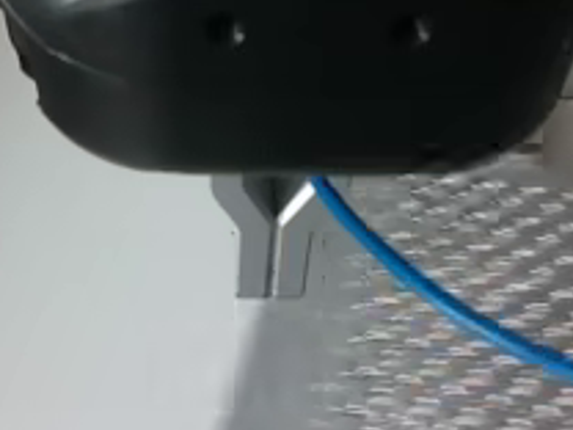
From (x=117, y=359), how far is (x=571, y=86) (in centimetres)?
29.5

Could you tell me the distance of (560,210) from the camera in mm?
442

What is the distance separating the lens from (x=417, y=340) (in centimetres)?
41.5

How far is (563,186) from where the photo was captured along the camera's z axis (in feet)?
1.479

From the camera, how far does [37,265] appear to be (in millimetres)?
495

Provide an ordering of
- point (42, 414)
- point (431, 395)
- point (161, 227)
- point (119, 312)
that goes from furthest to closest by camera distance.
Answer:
point (161, 227), point (119, 312), point (42, 414), point (431, 395)

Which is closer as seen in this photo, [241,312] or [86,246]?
[241,312]

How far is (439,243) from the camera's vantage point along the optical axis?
0.445m

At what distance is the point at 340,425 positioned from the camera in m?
0.396

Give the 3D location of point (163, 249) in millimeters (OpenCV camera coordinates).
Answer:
(-72, 20, 485)

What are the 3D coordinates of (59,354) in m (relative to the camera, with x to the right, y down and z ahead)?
(-0.126, 0.077, 0.454)

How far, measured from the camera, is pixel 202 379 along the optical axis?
42.8 centimetres

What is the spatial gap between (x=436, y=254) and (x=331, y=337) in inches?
2.76

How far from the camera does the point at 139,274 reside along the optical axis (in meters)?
0.477

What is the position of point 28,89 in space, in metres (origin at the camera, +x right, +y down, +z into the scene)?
(-0.185, -0.090, 0.592)

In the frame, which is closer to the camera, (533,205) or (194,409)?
(194,409)

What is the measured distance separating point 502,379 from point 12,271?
28.7 cm

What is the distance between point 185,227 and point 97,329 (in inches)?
3.14

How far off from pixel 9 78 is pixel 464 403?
40.0cm

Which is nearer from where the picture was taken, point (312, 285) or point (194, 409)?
point (194, 409)

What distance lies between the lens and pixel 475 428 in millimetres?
384

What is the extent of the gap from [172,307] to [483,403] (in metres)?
0.171

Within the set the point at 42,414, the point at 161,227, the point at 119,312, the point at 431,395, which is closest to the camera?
the point at 431,395
